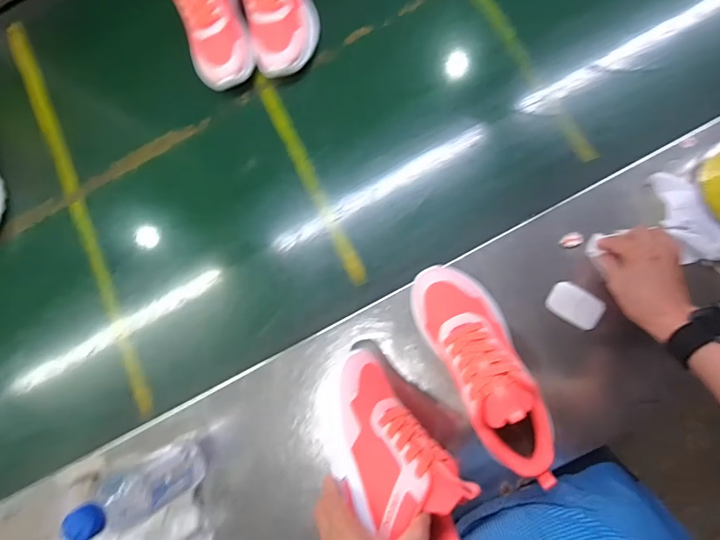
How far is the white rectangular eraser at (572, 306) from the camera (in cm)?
50.0
